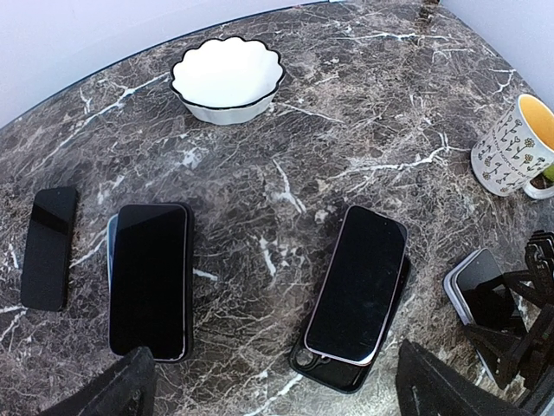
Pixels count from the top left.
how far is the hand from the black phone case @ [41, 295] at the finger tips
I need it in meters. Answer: 0.305 meters
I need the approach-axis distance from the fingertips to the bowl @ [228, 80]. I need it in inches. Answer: 13.5 inches
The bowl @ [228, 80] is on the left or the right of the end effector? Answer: left
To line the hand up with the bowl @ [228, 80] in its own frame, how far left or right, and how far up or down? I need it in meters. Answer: 0.060 meters to the left; 0.094 meters up
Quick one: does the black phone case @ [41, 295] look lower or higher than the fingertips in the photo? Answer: higher
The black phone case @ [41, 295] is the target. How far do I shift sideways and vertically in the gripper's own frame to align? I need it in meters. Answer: 0.257 meters to the left; 0.103 meters down
